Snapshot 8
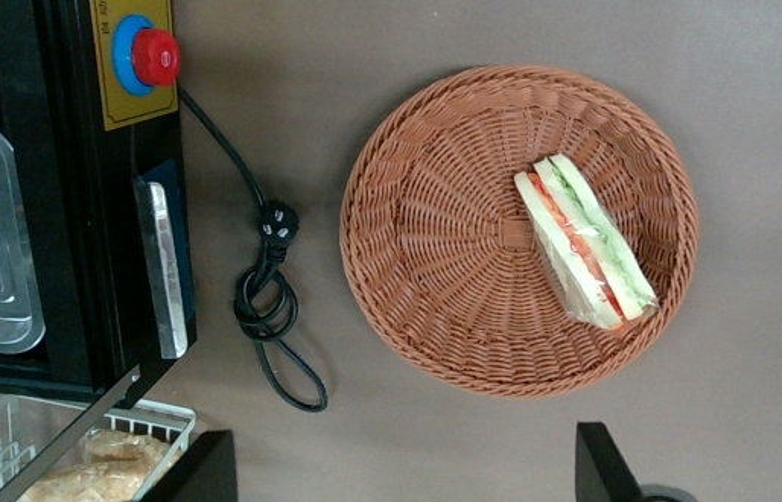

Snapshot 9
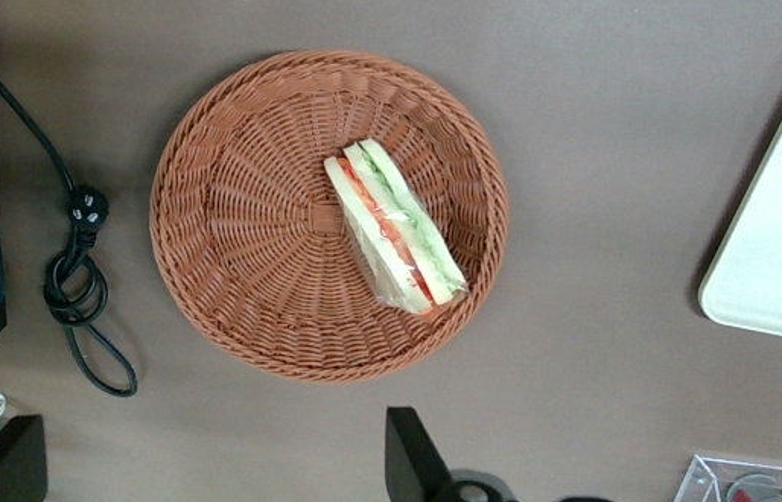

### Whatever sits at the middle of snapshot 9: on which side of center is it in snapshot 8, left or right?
right

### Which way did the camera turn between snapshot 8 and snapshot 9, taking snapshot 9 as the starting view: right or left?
left

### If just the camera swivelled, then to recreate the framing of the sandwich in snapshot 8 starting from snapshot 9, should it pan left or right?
left

